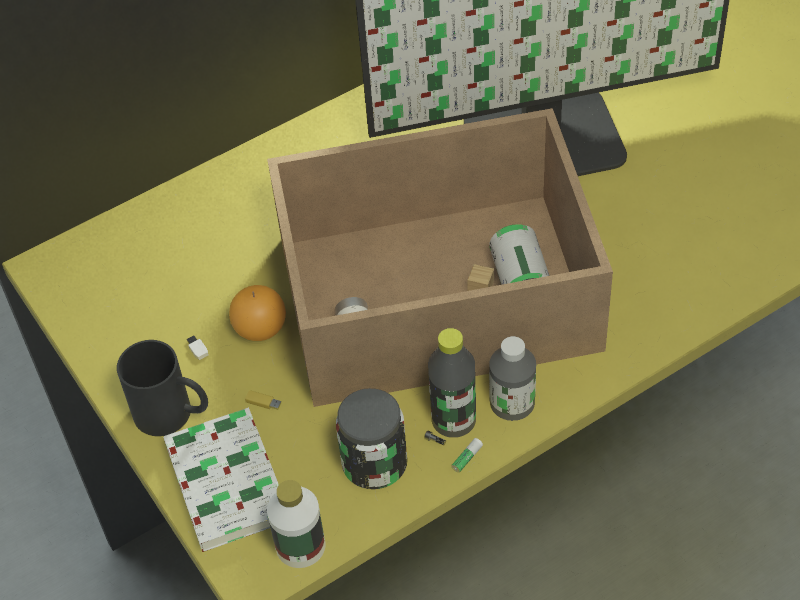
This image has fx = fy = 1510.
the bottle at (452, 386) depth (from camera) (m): 1.87
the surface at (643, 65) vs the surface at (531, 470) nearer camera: surface at (643, 65)
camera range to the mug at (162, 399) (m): 1.92
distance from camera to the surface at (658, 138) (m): 2.27
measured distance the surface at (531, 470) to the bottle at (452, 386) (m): 1.08
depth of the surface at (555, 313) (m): 1.94
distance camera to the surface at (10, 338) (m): 3.17
